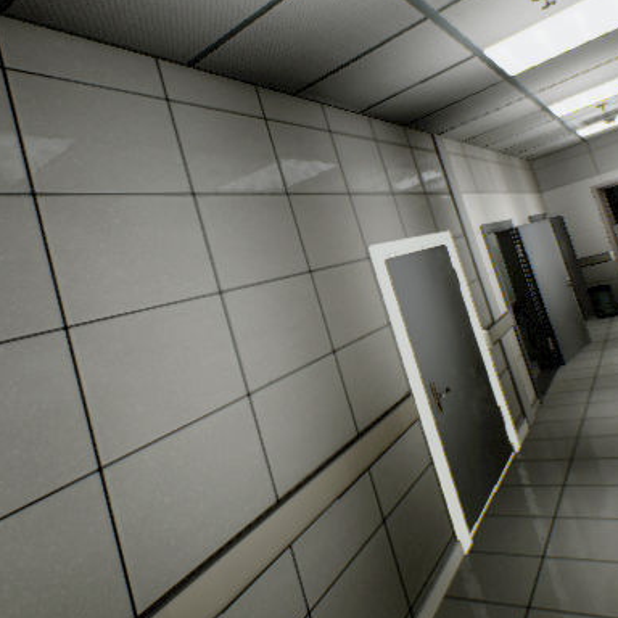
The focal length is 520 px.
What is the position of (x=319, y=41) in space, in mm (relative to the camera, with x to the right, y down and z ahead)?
(54, -1470, 2680)

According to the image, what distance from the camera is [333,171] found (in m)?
3.62

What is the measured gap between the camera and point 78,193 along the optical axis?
1.85 metres

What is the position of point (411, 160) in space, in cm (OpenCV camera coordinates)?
(98, -147, 501)

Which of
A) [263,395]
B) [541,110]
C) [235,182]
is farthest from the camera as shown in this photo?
[541,110]

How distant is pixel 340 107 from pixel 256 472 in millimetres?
2774

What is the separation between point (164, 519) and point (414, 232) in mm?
3378

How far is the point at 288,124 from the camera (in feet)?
10.7

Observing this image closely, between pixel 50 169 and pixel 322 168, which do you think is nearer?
pixel 50 169

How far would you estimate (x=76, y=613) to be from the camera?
160cm

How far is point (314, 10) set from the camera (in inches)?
92.6

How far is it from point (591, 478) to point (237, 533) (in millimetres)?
3368

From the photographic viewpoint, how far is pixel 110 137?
2022 mm

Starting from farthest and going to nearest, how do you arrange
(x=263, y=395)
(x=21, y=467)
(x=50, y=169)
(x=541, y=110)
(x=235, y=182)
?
1. (x=541, y=110)
2. (x=235, y=182)
3. (x=263, y=395)
4. (x=50, y=169)
5. (x=21, y=467)

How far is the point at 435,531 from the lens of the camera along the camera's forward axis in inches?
143

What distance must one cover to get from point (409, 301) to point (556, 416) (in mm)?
2864

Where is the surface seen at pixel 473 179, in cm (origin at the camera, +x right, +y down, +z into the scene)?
(210, -171, 677)

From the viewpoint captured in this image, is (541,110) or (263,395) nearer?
(263,395)

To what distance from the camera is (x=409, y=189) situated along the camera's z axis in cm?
478

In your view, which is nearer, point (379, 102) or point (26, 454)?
point (26, 454)

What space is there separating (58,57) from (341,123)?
244cm

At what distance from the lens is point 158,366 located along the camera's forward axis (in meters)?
2.02

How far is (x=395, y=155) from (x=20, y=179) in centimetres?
364
